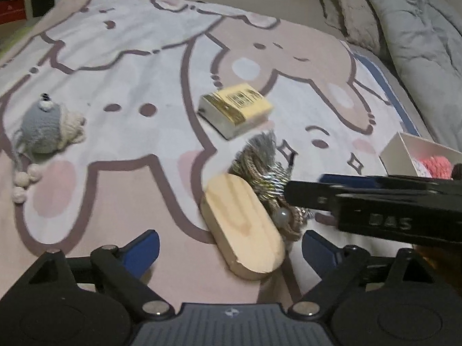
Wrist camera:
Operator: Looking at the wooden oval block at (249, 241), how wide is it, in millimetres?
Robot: 47 millimetres
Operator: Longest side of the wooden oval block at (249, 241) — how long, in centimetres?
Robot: 9 centimetres
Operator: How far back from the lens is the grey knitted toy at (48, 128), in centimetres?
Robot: 18 centimetres
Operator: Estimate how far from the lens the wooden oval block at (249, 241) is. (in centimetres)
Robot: 19 centimetres
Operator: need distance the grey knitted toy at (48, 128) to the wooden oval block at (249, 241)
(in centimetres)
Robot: 20 centimetres
